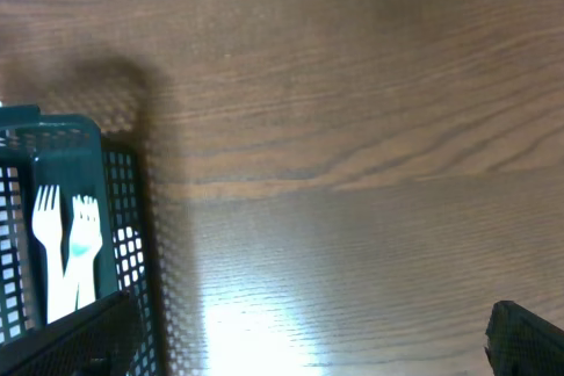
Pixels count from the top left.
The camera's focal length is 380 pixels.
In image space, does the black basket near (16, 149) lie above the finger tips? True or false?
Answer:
true
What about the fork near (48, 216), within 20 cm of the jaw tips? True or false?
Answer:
false
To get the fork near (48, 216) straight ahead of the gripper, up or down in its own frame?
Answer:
down
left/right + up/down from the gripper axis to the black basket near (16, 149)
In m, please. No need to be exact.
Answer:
0.25 left and 0.03 down
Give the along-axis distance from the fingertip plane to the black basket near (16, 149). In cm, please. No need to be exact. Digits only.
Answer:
23
